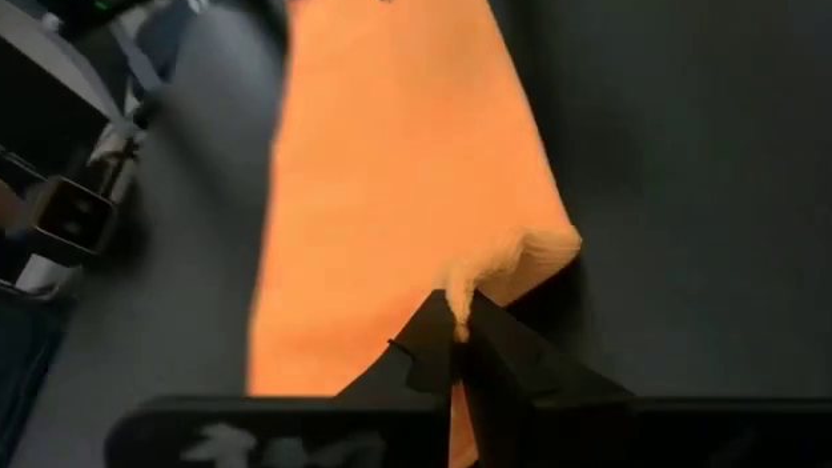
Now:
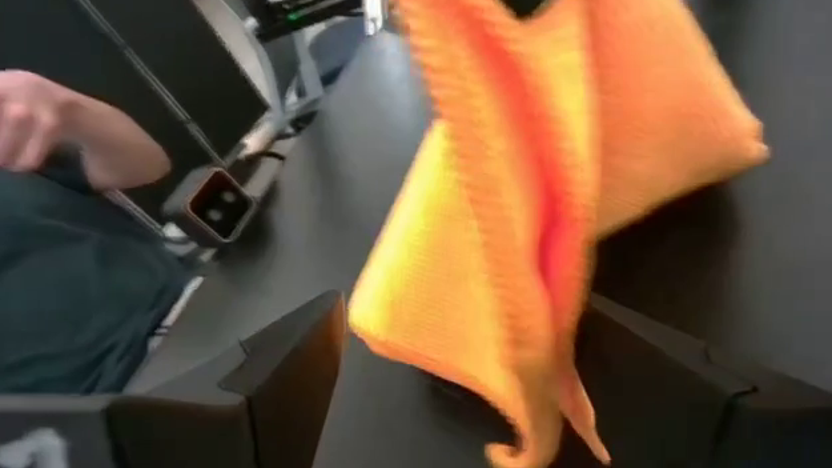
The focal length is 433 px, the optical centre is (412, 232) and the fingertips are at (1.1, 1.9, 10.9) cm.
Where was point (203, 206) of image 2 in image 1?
[55, 219]
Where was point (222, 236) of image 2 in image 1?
[88, 248]
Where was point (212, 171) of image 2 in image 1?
[55, 182]
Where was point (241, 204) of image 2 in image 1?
[101, 211]
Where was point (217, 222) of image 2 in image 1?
[77, 233]
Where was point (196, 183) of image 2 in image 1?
[39, 198]
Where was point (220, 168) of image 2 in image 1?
[64, 178]
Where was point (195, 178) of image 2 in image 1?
[35, 194]
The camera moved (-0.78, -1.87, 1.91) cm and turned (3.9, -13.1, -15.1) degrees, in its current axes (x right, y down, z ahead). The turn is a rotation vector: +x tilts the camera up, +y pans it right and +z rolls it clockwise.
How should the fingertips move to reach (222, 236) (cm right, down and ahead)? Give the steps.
Match in image 1: (88, 248)
Lens distortion: small
Corrected for the turn = (88, 248) rotated by (-3.9, 13.1, 15.1) degrees = (224, 211)
Shift in y = 211 - 236 = -25 px
Pixels from centre = 211 - 232 = -21 px
Depth = (focal length × move down - pixels from centre × move ahead) / shift = (433 × (-1.87) - (-21) × 1.91) / (-25) = (-809.71 - (-40.11)) / (-25) = -769.6 / (-25) = 30.8 cm
Right of the camera = (x - centre x) × depth / focal length = (222 - 412) × 30.8 / 433 = -13.5 cm
Down from the camera = (y - centre y) × depth / focal length = (236 - 232) × 30.8 / 433 = 0.3 cm
Offset = (right, down, depth) - fingertips = (-13.5, 0.3, 30.8) - (1.1, 1.9, 10.9) = (-14.6, -1.6, 19.9) cm
Is that point where the fingertips would close? no
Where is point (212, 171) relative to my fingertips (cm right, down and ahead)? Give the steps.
Match in image 1: (55, 182)
Lens distortion: small
Corrected for the turn = (55, 182) rotated by (-3.9, 13.1, 15.1) degrees = (216, 150)
Shift in y = 150 - 171 = -21 px
Pixels from centre = 150 - 232 = -82 px
Depth = (focal length × move down - pixels from centre × move ahead) / shift = (433 × (-1.87) - (-82) × 1.91) / (-21) = (-809.71 - (-156.62)) / (-21) = -653.09 / (-21) = 31.1 cm
Right of the camera = (x - centre x) × depth / focal length = (212 - 412) × 31.1 / 433 = -14.4 cm
Down from the camera = (y - centre y) × depth / focal length = (171 - 232) × 31.1 / 433 = -4.4 cm
Offset = (right, down, depth) - fingertips = (-14.4, -4.4, 31.1) - (1.1, 1.9, 10.9) = (-15.5, -6.3, 20.2) cm
Is that point where the fingertips would close? no
